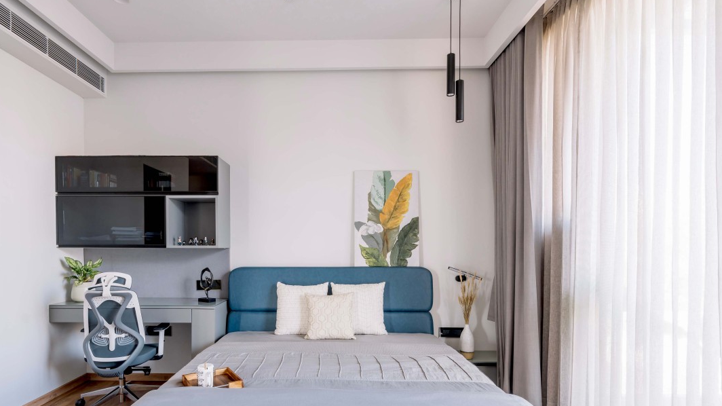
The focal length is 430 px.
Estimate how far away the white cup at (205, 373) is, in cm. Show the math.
Opposite edges: (205, 362), (205, 387)
True span ≈ 11.5 cm
Span in pixels = 387 - 362 = 25 px
Distance from the camera = focal length × true span / span in pixels = 430 × 11.5 / 25 = 197.8 cm
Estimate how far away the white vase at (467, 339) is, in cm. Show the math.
Opposite edges: (467, 324), (466, 358)
True span ≈ 27.7 cm
Span in pixels = √((467 - 466)² + (358 - 324)²) = 34 px
Distance from the camera = focal length × true span / span in pixels = 430 × 27.7 / 34 = 350.3 cm
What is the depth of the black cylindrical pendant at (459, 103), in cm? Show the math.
Opposite edges: (459, 78), (459, 122)
True span ≈ 29.0 cm
Span in pixels = 122 - 78 = 44 px
Distance from the camera = focal length × true span / span in pixels = 430 × 29.0 / 44 = 283.4 cm
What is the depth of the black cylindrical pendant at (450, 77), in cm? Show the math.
Opposite edges: (451, 52), (450, 96)
True span ≈ 29.0 cm
Span in pixels = √((451 - 450)² + (96 - 52)²) = 44 px
Distance from the camera = focal length × true span / span in pixels = 430 × 29.0 / 44 = 283.4 cm
